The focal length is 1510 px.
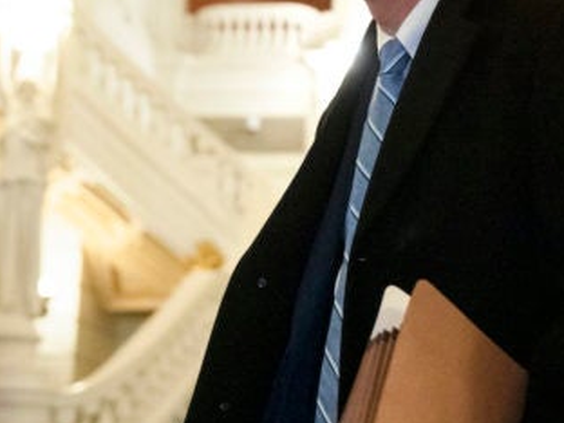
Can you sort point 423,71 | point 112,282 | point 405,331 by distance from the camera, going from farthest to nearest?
1. point 112,282
2. point 423,71
3. point 405,331

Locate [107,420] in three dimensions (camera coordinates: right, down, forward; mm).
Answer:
(-1322, 1585, 11692)

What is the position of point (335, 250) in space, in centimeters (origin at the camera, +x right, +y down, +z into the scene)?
(6, 5, 179)

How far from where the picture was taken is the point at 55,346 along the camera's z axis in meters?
15.4

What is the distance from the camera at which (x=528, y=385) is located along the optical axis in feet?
4.81

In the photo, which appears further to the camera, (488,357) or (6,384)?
(6,384)

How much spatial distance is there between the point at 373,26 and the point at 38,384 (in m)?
7.67

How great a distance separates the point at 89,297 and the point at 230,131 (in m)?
3.22

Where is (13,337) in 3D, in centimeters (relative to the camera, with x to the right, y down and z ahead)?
(-159, 74, 914)

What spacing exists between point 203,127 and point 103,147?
1.20 m

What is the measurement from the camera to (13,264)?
924cm

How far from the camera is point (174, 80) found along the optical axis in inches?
726

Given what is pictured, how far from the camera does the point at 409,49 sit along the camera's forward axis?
182 centimetres

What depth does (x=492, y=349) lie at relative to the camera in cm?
146

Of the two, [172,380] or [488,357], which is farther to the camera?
[172,380]

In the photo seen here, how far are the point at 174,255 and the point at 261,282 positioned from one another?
41.5ft

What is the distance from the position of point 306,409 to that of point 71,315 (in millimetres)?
13830

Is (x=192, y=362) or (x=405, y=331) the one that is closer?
(x=405, y=331)

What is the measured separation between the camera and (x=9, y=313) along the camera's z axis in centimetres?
921

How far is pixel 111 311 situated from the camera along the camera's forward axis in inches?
666

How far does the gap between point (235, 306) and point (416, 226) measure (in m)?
0.33

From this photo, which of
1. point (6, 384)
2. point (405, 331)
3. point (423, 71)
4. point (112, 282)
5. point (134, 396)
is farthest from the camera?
point (112, 282)

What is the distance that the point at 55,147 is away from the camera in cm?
956
